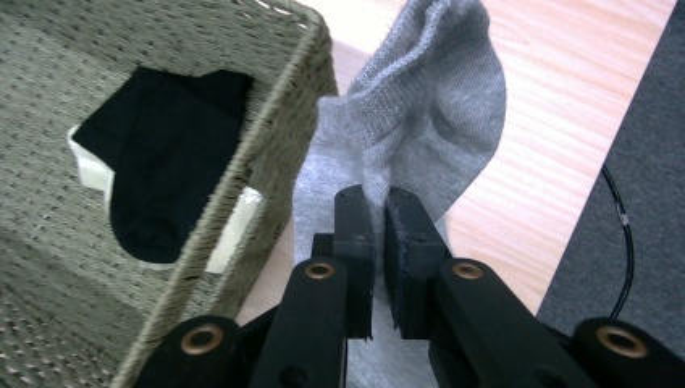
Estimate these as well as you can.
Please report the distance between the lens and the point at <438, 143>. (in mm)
137 mm.
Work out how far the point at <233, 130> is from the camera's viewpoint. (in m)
0.277 m.
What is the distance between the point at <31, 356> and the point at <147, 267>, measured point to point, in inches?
3.4 in.
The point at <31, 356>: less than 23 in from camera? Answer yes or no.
Yes.
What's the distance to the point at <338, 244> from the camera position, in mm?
79 mm.
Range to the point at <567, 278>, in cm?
85.7 cm.
